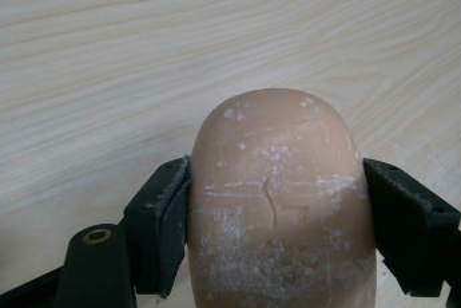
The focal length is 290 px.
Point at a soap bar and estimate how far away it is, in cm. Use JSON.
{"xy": [281, 244], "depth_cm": 7.4}
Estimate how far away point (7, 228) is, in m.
0.144
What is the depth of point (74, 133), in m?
0.167
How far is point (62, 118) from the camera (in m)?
0.167
